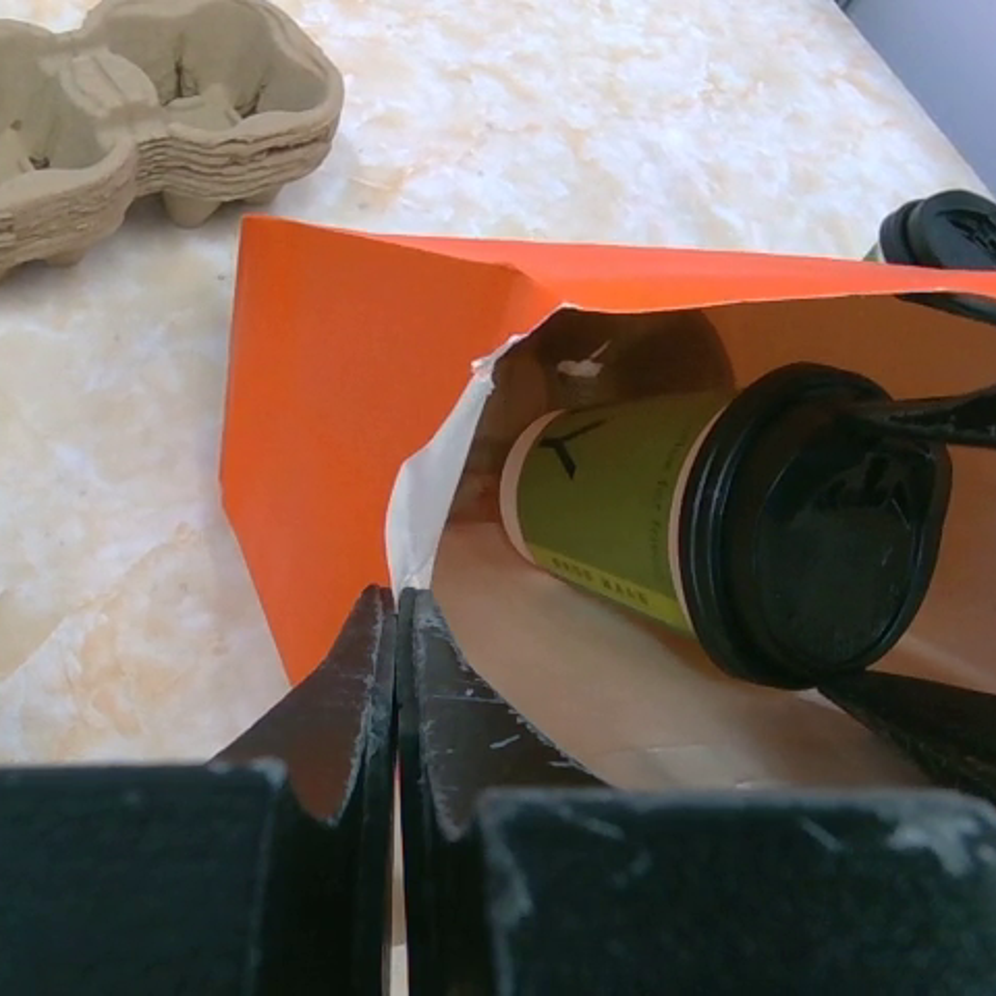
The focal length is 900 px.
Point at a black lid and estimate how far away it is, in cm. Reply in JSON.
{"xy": [814, 496], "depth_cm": 22.7}
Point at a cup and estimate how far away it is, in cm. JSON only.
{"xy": [716, 507], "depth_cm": 22.9}
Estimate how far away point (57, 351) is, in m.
0.393
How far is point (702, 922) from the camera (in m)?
0.030
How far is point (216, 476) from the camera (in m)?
0.386
